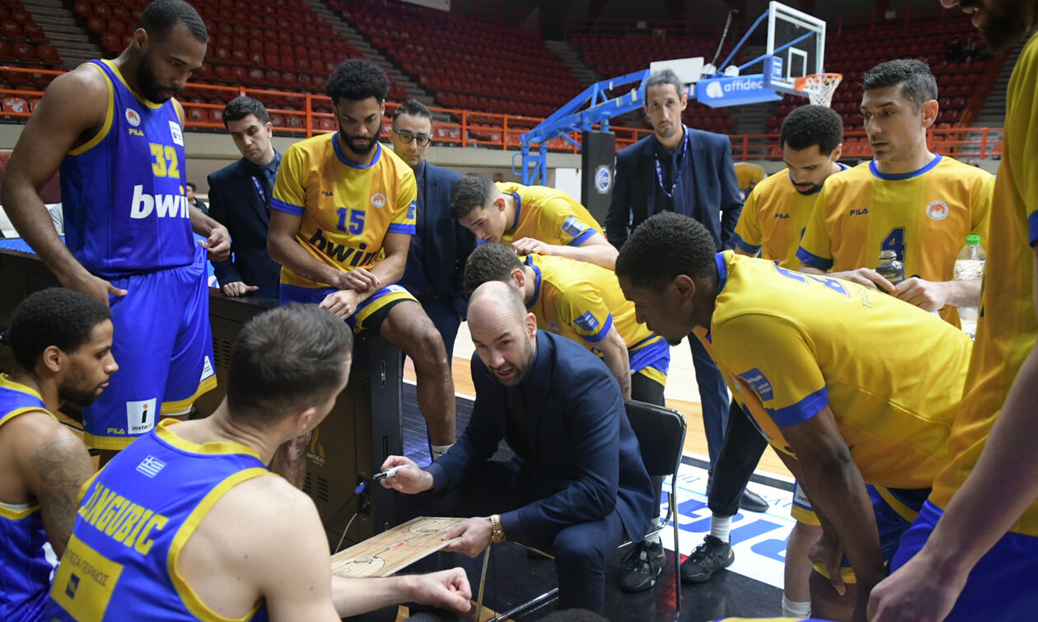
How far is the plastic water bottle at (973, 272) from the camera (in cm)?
255.3
